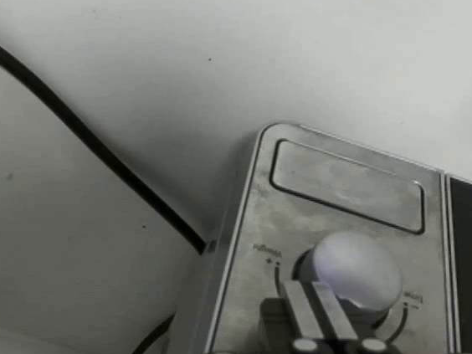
1. If the wrist turned the camera away from the rectangular button at column 347, row 185, would it be turning left or right?
left
2. In a selfie-style mirrored version of this photo, is the rectangular button at column 347, row 185 on the right side?
no
3. Viewing this photo on a small screen that starts at the top and scrolls down, which of the round silver knob at column 359, row 272 or the rectangular button at column 347, row 185 comes into view last?
the round silver knob
